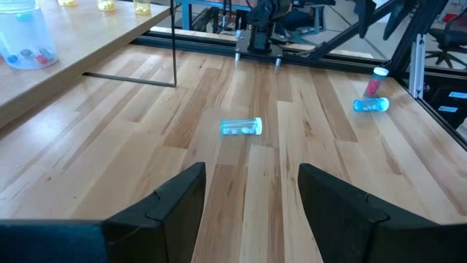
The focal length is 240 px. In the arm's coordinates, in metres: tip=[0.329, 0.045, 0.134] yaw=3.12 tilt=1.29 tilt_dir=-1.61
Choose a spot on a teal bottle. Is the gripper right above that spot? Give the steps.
Teal bottle: pixel (241, 127)
Going straight down, the gripper lands: below the picture
Error right in the picture: about 0.010 m
Error up in the picture: about 0.228 m
Picture right, in the arm's axes = (cos(yaw), sin(yaw)) = (cos(3.12), sin(3.12)) = (-1.000, 0.022)
Picture up, in the arm's axes = (-sin(yaw), cos(yaw)) = (-0.022, -1.000)
Move = error right * picture right + error up * picture up = 0.010 * (-1.000, 0.022) + 0.228 * (-0.022, -1.000) = (-0.015, -0.228) m
Target = tip + move = (0.329, 0.045) + (-0.015, -0.228) = (0.314, -0.183) m
Length of the move = sqrt((-0.015)^2 + (-0.228)^2) = 0.228 m
Lined up (within 0.02 m)? 0.228 >= 0.02, so no
